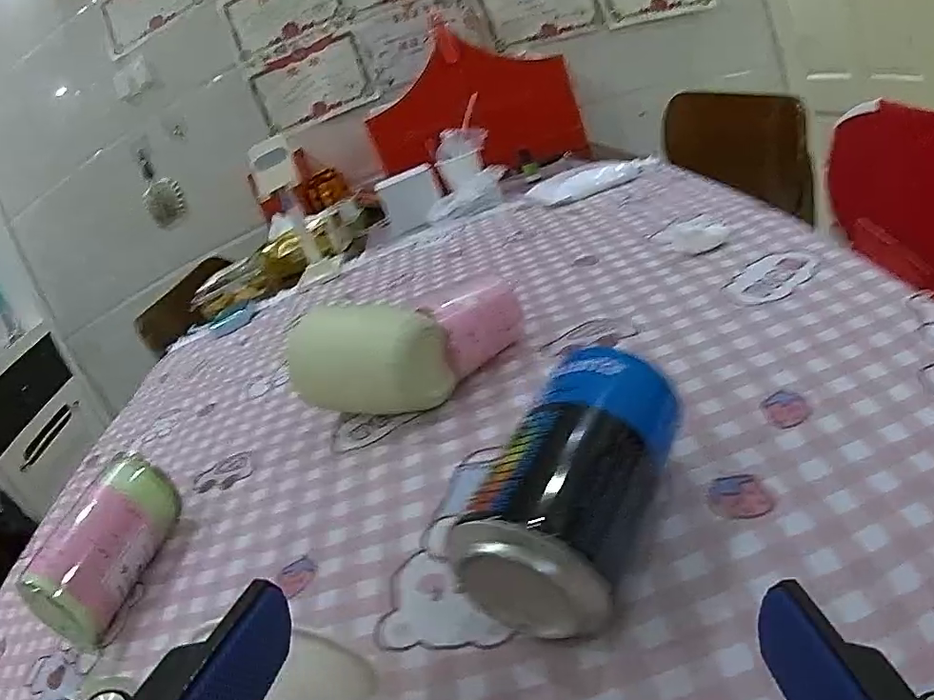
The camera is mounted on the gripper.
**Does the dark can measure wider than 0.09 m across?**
no

